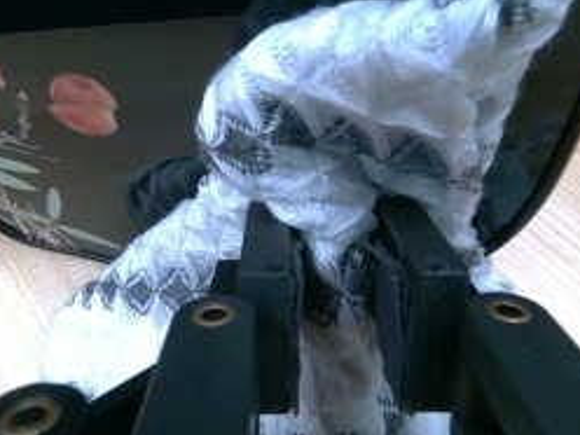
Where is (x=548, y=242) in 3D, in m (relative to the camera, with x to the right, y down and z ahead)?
(0.091, 0.009, 0.180)

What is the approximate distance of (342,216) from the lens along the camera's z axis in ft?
0.29

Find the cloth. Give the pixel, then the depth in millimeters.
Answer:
(366, 113), 75 millimeters

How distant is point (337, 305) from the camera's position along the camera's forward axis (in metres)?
0.09

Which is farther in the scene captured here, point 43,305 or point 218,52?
point 43,305

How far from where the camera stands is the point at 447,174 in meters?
0.09

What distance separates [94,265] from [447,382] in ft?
0.44

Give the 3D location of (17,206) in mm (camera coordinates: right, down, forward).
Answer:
(-80, -3, 148)

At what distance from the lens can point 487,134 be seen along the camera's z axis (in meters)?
0.08

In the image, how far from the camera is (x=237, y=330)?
0.06m

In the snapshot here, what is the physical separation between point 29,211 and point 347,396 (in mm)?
109

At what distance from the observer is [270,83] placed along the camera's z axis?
0.07m

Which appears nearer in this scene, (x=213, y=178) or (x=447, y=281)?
(x=447, y=281)

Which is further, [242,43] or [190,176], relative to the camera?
[190,176]

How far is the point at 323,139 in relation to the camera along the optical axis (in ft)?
0.27

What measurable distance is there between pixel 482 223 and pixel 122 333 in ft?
0.26

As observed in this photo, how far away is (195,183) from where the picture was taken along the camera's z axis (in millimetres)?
104

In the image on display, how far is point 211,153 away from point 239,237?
0.02 metres
